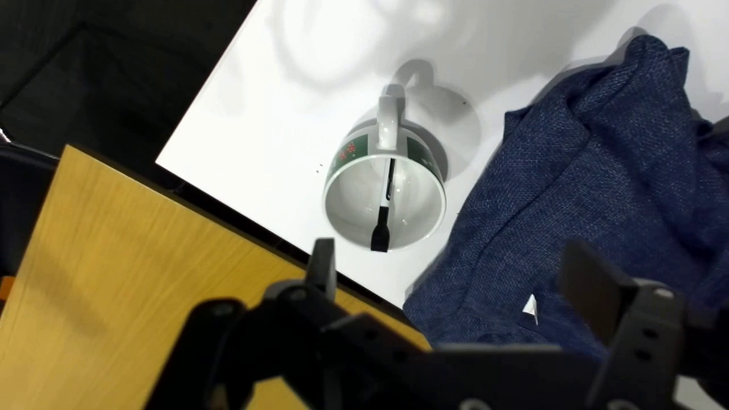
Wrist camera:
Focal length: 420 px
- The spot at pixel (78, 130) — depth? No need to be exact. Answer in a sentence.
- From the viewpoint of this photo, the spot at pixel (78, 130) is 128 centimetres away.
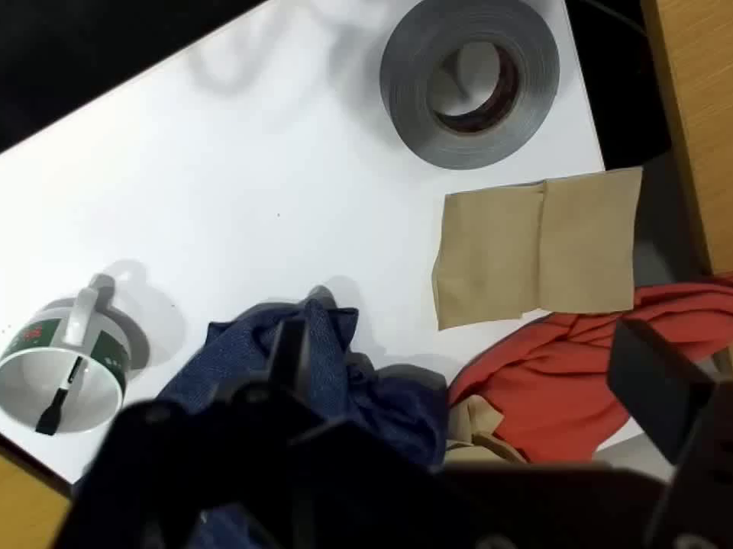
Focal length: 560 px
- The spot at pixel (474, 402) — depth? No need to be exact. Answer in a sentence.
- From the viewpoint of this photo, the spot at pixel (474, 402) is 70 centimetres away.
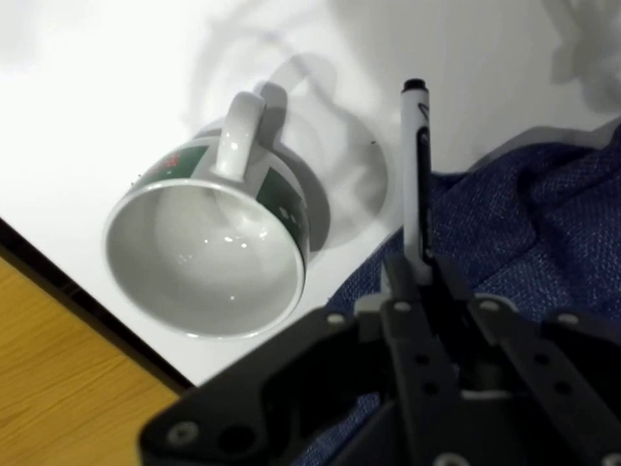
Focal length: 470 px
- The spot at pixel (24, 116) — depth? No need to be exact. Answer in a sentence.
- From the viewpoint of this photo, the spot at pixel (24, 116) is 33 centimetres away.
